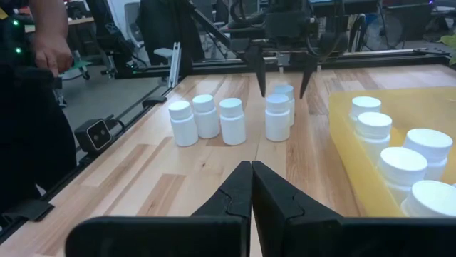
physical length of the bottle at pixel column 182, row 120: 0.076 metres
